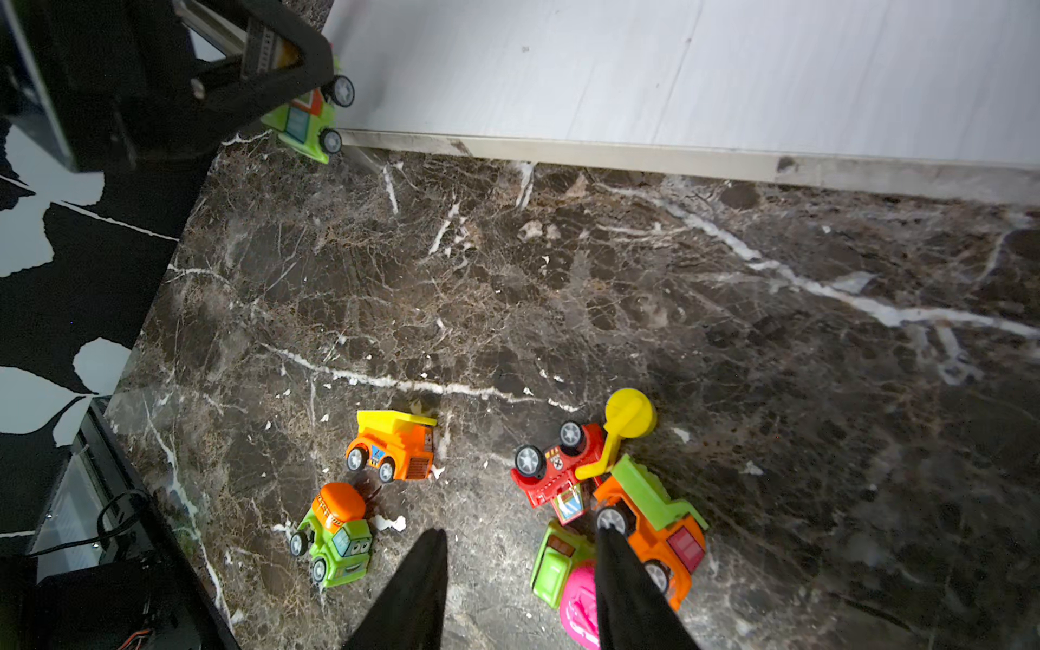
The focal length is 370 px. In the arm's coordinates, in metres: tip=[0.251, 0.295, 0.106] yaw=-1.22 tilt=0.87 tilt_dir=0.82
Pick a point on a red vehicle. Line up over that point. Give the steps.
Red vehicle: pixel (554, 467)
Where the gripper would land: (595, 505)
Offset right in the picture ~ -0.016 m
Offset up in the picture ~ 0.014 m
Picture right, in the arm's axes = (cos(yaw), sin(yaw)) = (cos(-1.22), sin(-1.22)) = (0.344, -0.939)
Picture up, in the arm's axes = (-sin(yaw), cos(yaw)) = (0.939, 0.344)
Move = offset right * picture right + offset up * picture up = -0.016 * (0.344, -0.939) + 0.014 * (0.939, 0.344) = (0.008, 0.020) m
Target = tip + move = (0.251, 0.295) + (0.008, 0.020) = (0.259, 0.315) m
Length of the move = sqrt(0.008**2 + 0.020**2) = 0.022 m
Lined up before moving (within 0.02 m)? 0.022 >= 0.02, so no
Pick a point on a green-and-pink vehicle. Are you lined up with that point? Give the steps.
Green-and-pink vehicle: pixel (557, 568)
Where the gripper would land: (595, 505)
Offset right in the picture ~ -0.016 m
Offset up in the picture ~ -0.023 m
Picture right, in the arm's axes = (cos(yaw), sin(yaw)) = (cos(-1.22), sin(-1.22)) = (0.344, -0.939)
Picture up, in the arm's axes = (-sin(yaw), cos(yaw)) = (0.939, 0.344)
Move = offset right * picture right + offset up * picture up = -0.016 * (0.344, -0.939) + (-0.023) * (0.939, 0.344) = (-0.027, 0.007) m
Target = tip + move = (0.251, 0.295) + (-0.027, 0.007) = (0.224, 0.302) m
Length of the move = sqrt((-0.027)**2 + 0.007**2) = 0.028 m
Lined up (within 0.02 m)? 0.028 >= 0.02, so no
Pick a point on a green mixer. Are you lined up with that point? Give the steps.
Green mixer: pixel (334, 534)
Where the gripper would land: (595, 505)
Offset right in the picture ~ -0.157 m
Offset up in the picture ~ -0.025 m
Picture right, in the arm's axes = (cos(yaw), sin(yaw)) = (cos(-1.22), sin(-1.22)) = (0.344, -0.939)
Picture up, in the arm's axes = (-sin(yaw), cos(yaw)) = (0.939, 0.344)
Move = offset right * picture right + offset up * picture up = -0.157 * (0.344, -0.939) + (-0.025) * (0.939, 0.344) = (-0.077, 0.139) m
Target = tip + move = (0.251, 0.295) + (-0.077, 0.139) = (0.174, 0.434) m
Length of the move = sqrt((-0.077)**2 + 0.139**2) = 0.159 m
Lined up (within 0.02 m)? 0.159 >= 0.02, so no
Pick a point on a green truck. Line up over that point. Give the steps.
Green truck: pixel (304, 121)
Where the gripper would land: (595, 505)
Offset right in the picture ~ -0.119 m
Offset up in the picture ~ 0.172 m
Picture right, in the arm's axes = (cos(yaw), sin(yaw)) = (cos(-1.22), sin(-1.22)) = (0.344, -0.939)
Picture up, in the arm's axes = (-sin(yaw), cos(yaw)) = (0.939, 0.344)
Move = offset right * picture right + offset up * picture up = -0.119 * (0.344, -0.939) + 0.172 * (0.939, 0.344) = (0.121, 0.171) m
Target = tip + move = (0.251, 0.295) + (0.121, 0.171) = (0.372, 0.466) m
Length of the move = sqrt(0.121**2 + 0.171**2) = 0.209 m
Lined up before moving (within 0.02 m)? 0.209 >= 0.02, so no
